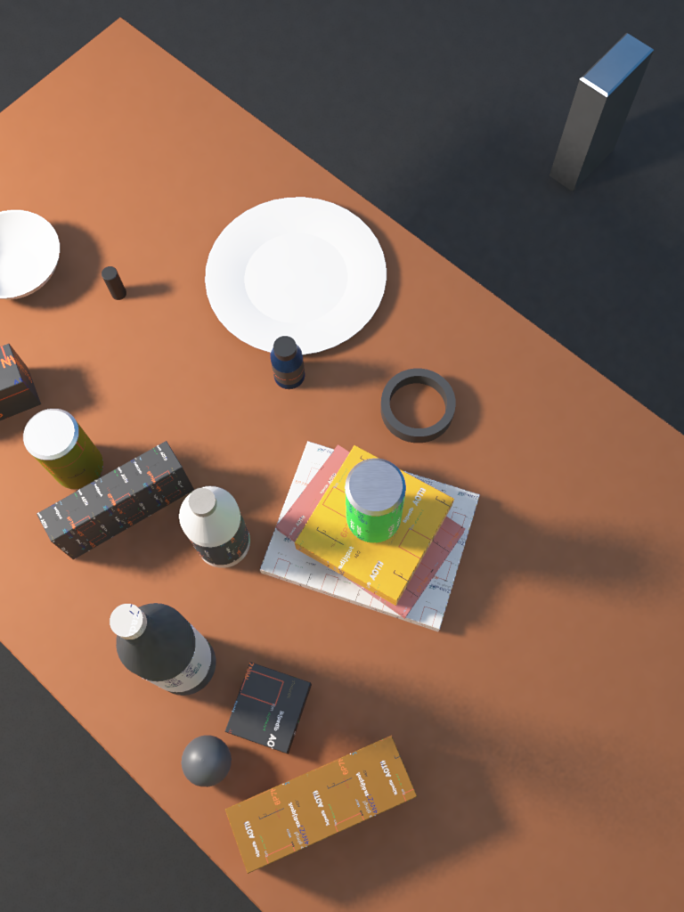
Query: Now find how far the plate near (296, 274) is from the box near (268, 707). Round it.
Result: ~60 cm
Query: Is the plate near (296, 274) farther from the camera than the box near (268, 707)?
Result: Yes
Query: What's the distance to point (459, 525) from the camera position? Round it.
Result: ~112 cm
Query: Quick one: point (388, 199) or point (306, 264), which is farther out from the camera?
Result: Point (388, 199)
